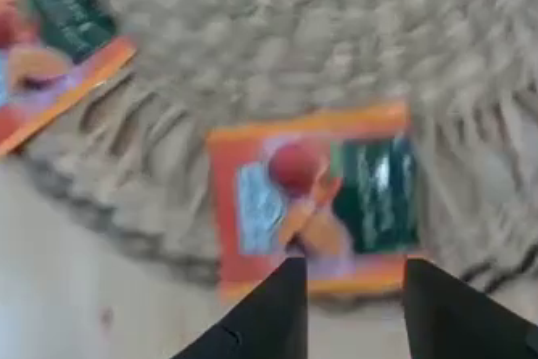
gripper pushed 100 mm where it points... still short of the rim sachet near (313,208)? No
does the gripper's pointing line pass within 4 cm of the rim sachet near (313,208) Yes
